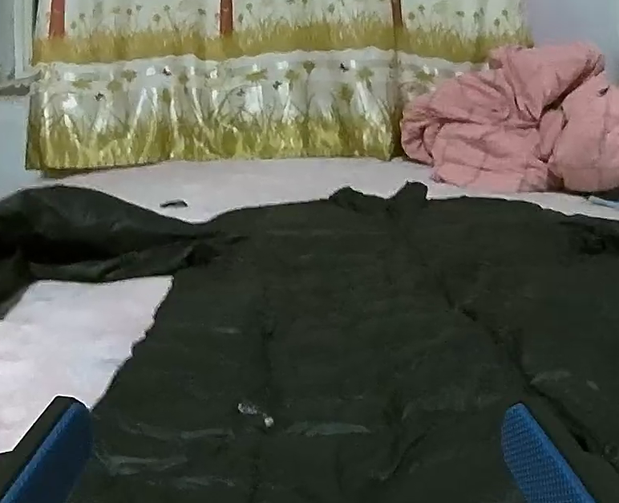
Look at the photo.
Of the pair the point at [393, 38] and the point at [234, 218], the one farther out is the point at [393, 38].
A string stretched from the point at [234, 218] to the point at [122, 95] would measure 868 mm.
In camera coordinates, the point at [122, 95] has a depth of 1365 mm.
